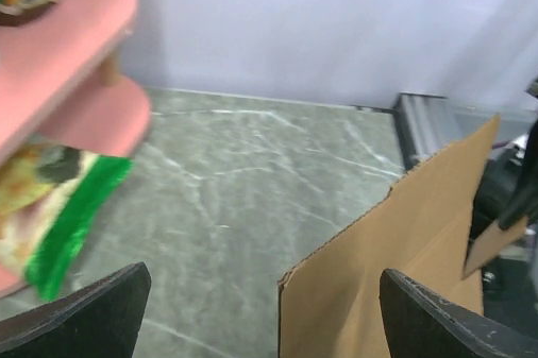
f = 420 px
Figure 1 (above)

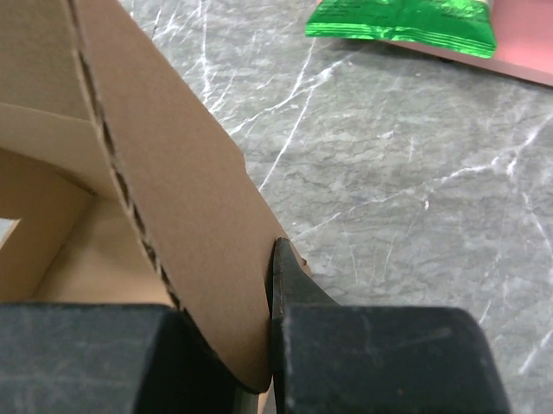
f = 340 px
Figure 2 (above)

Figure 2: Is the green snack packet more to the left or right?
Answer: right
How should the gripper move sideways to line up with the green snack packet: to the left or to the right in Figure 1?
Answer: left
